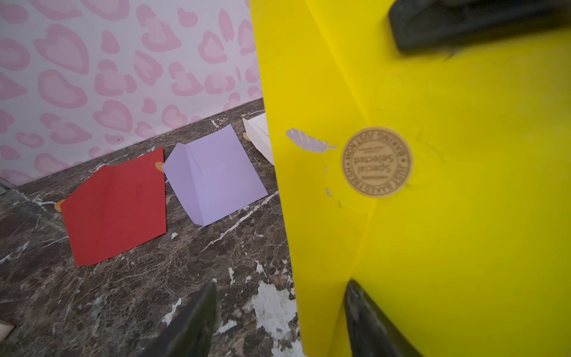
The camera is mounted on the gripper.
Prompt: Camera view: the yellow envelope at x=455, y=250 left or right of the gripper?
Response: right

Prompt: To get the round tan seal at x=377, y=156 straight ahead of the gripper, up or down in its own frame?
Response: up

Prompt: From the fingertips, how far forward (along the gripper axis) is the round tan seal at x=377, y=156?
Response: ~0.9 cm

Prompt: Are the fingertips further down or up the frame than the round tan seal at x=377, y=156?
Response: down

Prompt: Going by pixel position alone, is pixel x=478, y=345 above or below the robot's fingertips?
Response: below

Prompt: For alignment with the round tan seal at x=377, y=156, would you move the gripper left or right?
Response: right

